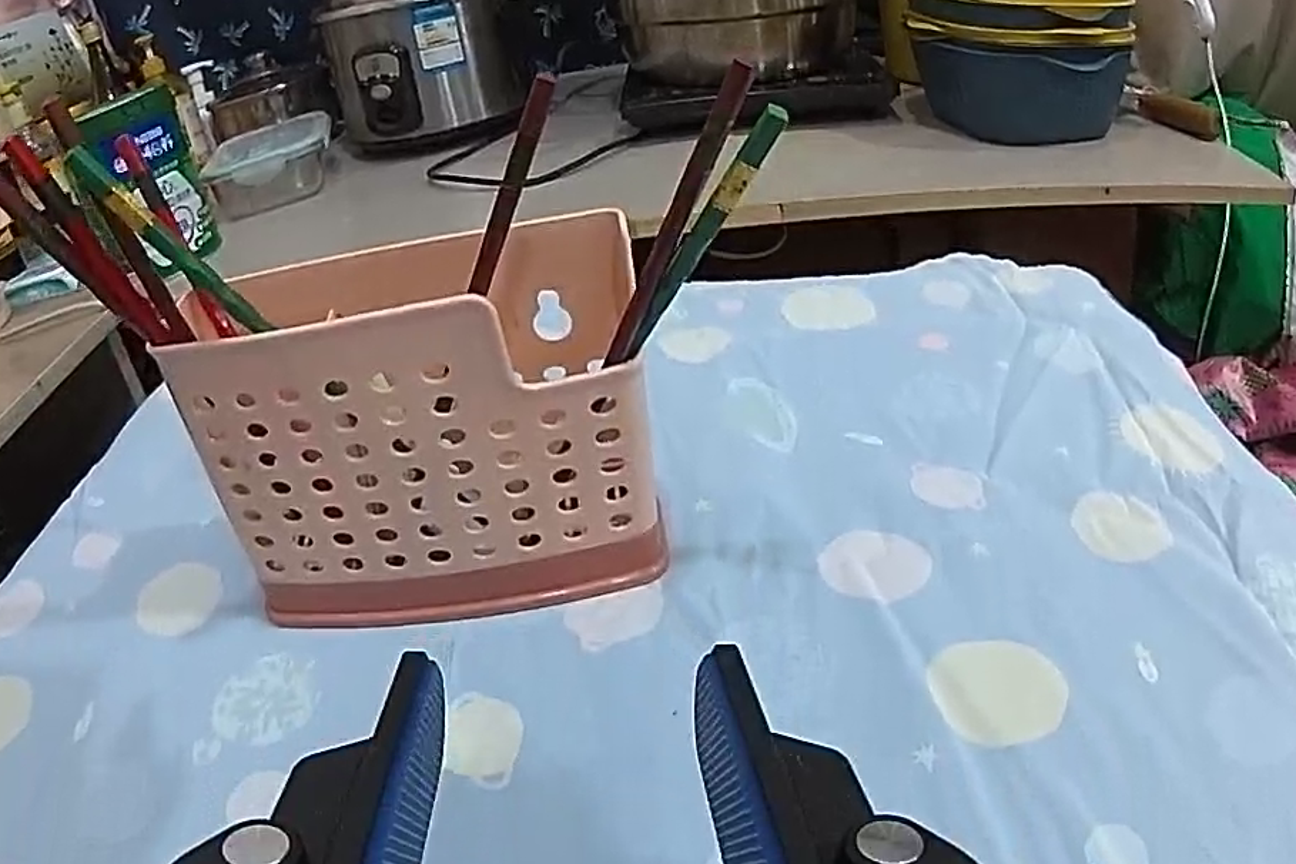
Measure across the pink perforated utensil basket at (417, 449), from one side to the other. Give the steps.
Physical size ≈ 15.8 cm
Edge pixels: (383, 248), (449, 617)
Size in the image = √((449 - 383)² + (617 - 248)²) = 375 px
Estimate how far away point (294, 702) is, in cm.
34.6
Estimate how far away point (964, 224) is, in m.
0.669
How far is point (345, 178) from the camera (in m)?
0.957
